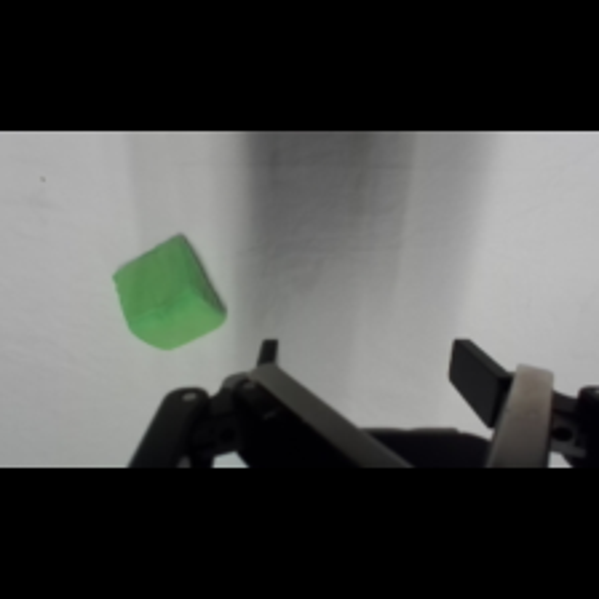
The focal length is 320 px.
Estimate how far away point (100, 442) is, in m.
0.39
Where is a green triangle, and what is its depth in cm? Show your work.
Position in the image: (167, 292)
Endpoints: (143, 256), (190, 340)
Apparent size = √((190 − 143)² + (340 − 256)²) = 96 px
True size ≈ 9.3 cm
Depth = focal length × true size ÷ apparent size = 320 × 9.3 ÷ 96 = 31.0 cm
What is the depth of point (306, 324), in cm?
36.6
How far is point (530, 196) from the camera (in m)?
0.34
